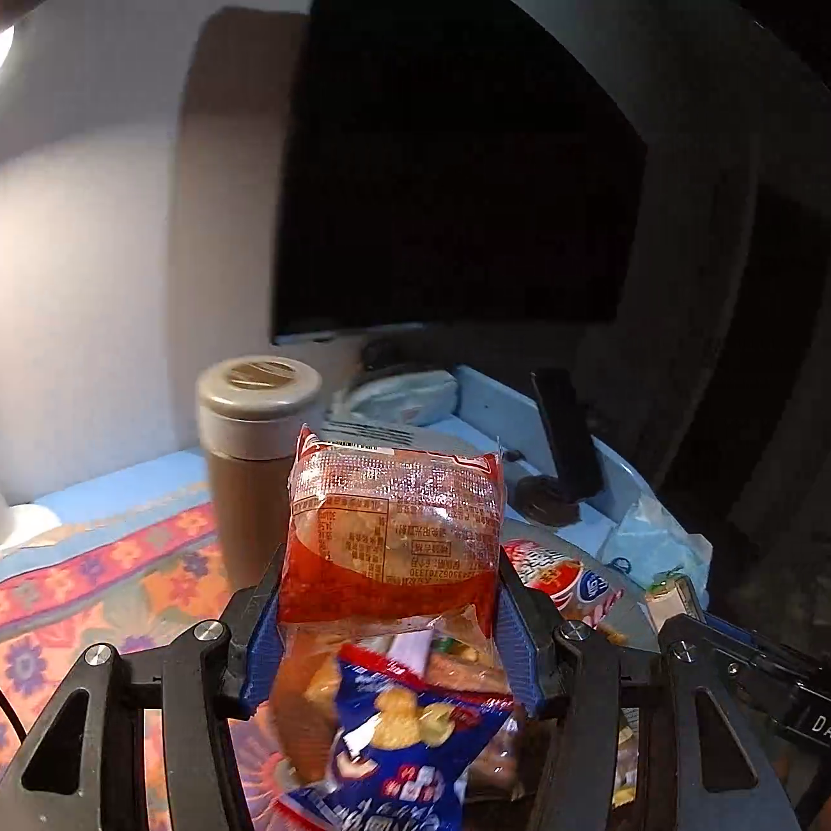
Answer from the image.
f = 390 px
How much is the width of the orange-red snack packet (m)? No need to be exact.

0.05 m

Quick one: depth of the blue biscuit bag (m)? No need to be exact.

0.14 m

